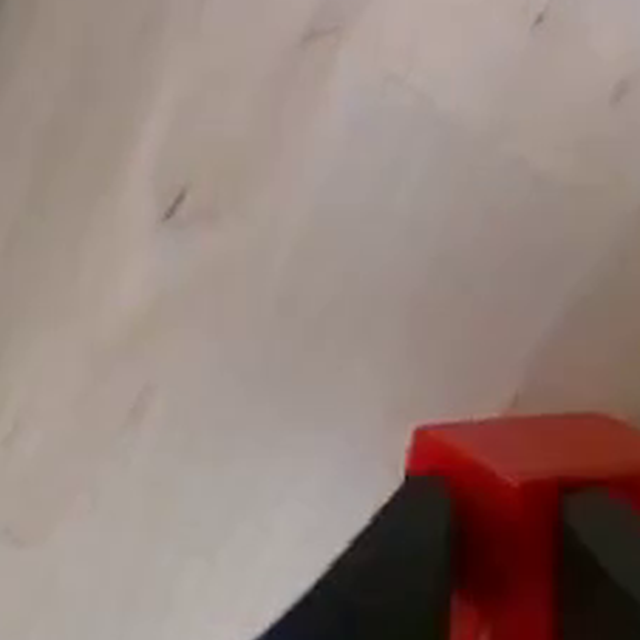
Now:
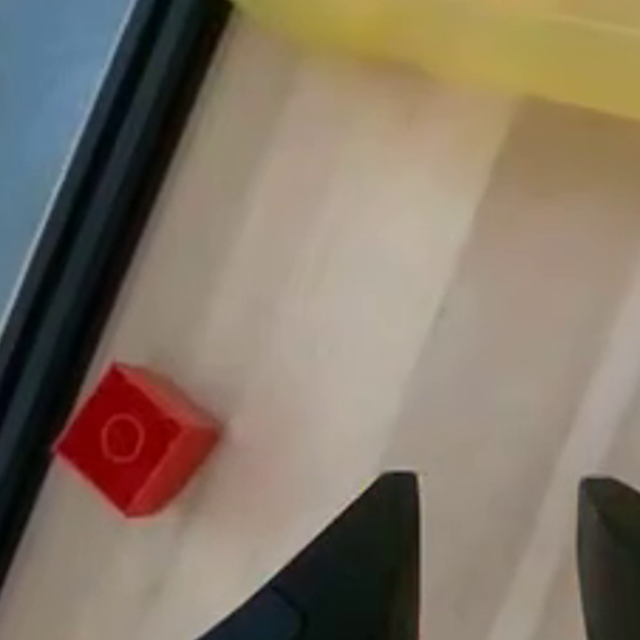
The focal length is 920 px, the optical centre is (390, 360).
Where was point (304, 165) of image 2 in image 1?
out of view
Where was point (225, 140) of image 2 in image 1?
out of view
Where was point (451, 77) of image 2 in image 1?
out of view
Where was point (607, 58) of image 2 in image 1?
out of view
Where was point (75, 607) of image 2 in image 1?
[139, 35]
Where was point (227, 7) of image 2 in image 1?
out of view
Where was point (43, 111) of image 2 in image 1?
out of view
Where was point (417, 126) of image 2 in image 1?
out of view
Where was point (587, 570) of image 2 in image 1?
on the gripper
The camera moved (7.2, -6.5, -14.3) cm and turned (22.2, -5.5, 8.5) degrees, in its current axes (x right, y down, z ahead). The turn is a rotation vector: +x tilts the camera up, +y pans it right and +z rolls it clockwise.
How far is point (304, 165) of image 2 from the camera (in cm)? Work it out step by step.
Same point in image 1: out of view, so can't triangulate
Estimated depth ≈ 27.9 cm
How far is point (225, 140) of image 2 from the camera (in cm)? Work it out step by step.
Same point in image 1: out of view, so can't triangulate
Estimated depth ≈ 28.7 cm
